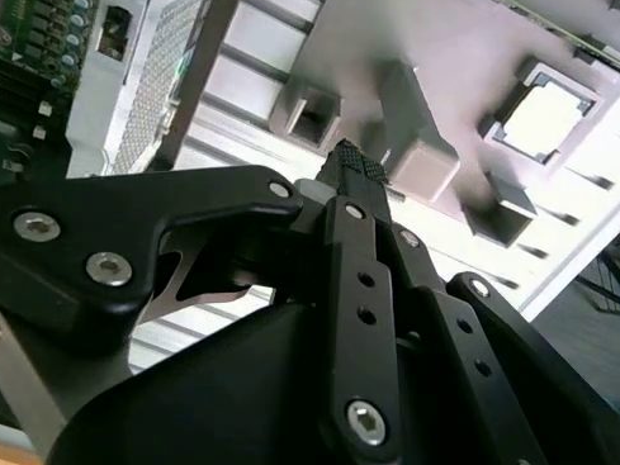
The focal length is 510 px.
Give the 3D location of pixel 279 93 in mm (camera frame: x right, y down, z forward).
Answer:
(-22, -103, 369)

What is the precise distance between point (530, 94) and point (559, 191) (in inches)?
4.13

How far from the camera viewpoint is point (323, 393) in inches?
2.60

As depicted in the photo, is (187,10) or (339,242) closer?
(339,242)

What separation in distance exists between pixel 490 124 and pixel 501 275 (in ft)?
0.52

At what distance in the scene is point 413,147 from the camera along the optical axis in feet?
0.76

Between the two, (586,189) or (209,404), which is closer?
(209,404)

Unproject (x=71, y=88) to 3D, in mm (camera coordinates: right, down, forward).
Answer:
(-168, -102, 350)

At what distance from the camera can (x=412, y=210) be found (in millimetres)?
422

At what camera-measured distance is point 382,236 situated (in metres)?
0.12

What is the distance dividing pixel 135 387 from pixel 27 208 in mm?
33

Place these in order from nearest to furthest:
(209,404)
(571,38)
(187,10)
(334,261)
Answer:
(209,404) → (334,261) → (187,10) → (571,38)

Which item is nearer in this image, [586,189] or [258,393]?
[258,393]

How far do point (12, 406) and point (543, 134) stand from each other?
1.195ft

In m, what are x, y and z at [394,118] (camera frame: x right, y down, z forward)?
(0.050, -0.067, 0.293)

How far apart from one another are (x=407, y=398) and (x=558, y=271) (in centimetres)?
42.5

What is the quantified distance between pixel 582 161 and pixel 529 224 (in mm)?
75

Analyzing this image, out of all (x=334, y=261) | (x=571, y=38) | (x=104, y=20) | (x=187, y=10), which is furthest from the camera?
(x=571, y=38)

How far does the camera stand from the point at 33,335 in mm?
70

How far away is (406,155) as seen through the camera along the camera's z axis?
0.769 ft

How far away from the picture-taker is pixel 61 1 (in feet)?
1.04

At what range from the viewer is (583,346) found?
163.0 centimetres

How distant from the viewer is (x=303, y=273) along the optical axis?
0.11 meters
